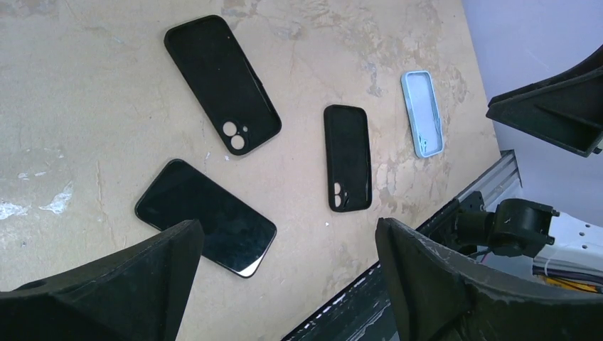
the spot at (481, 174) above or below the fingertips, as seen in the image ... above
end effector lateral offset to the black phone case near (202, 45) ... left by 10.7 cm
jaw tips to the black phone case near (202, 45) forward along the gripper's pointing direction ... 25.0 cm
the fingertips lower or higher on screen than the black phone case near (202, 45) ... lower
